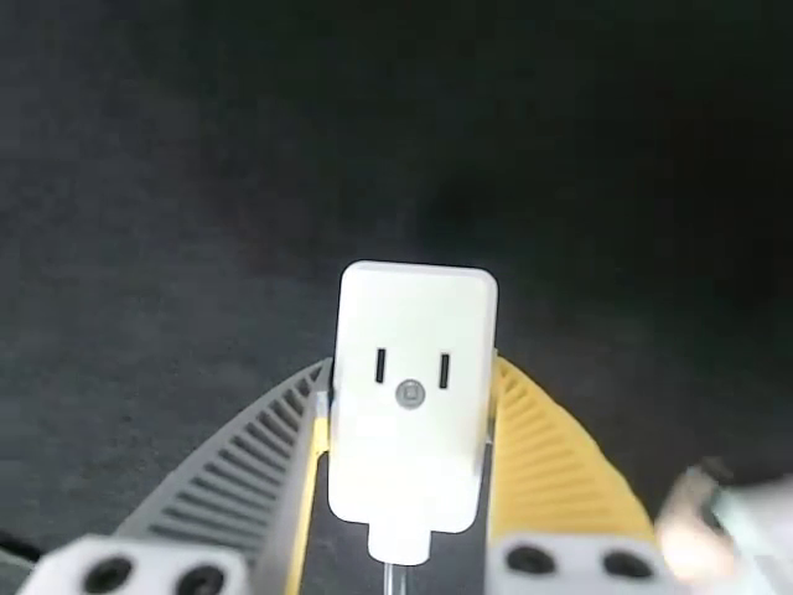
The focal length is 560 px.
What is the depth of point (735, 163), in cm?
13.3
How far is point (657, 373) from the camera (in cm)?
15.6
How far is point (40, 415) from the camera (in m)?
0.185
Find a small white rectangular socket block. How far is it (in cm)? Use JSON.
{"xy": [416, 322], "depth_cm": 11.7}
